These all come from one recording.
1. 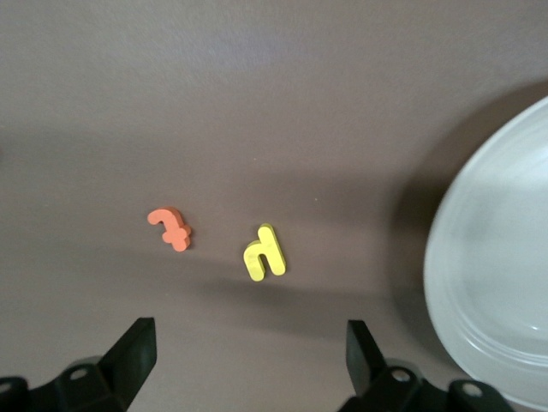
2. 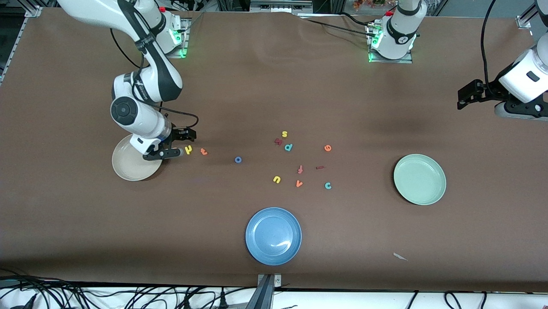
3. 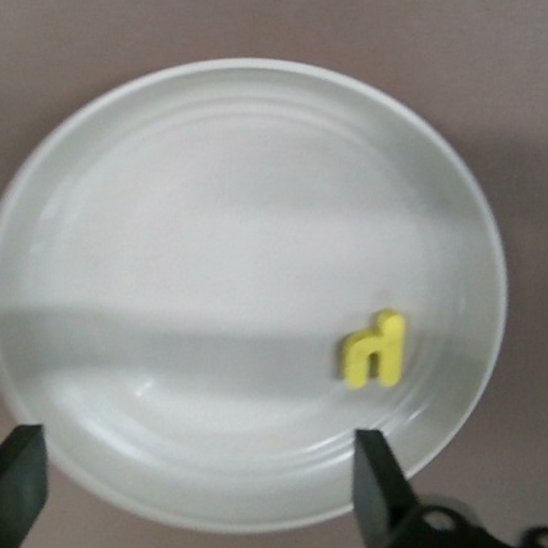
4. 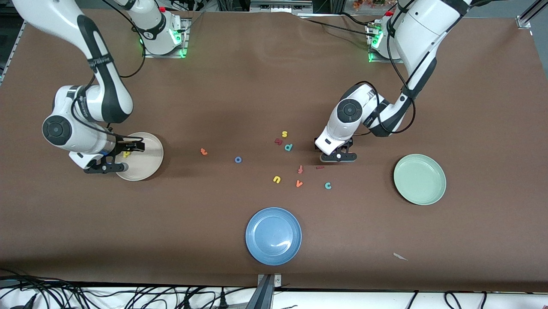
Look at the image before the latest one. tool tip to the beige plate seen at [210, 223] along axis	67 mm.
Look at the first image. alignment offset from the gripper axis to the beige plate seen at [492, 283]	Right by 145 mm and up by 8 mm.
